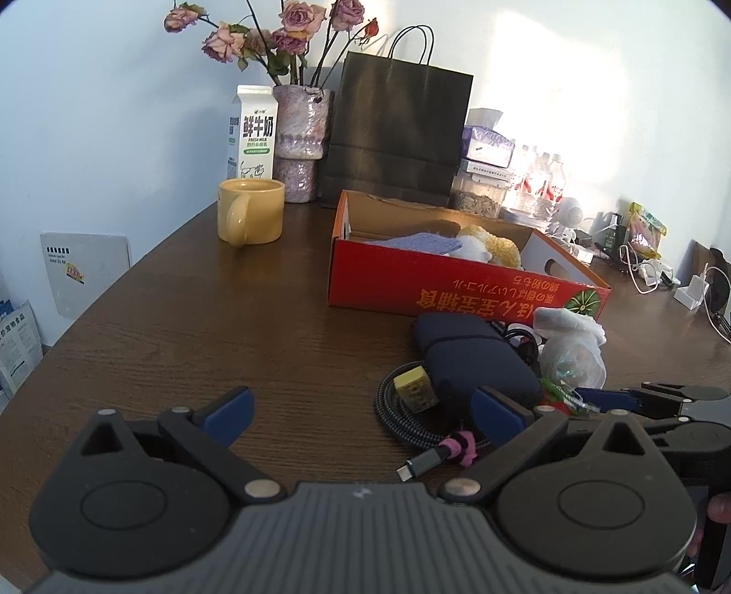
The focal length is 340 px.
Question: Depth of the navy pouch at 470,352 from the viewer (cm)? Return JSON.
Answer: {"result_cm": 22.3}

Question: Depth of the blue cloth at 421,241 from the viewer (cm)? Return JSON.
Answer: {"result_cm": 39.1}

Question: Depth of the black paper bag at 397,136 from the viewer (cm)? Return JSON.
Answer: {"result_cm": 60.7}

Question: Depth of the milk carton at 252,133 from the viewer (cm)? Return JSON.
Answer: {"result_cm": 53.5}

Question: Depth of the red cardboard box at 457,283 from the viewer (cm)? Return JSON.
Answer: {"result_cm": 32.1}

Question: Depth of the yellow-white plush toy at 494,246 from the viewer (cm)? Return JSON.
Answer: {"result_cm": 45.7}

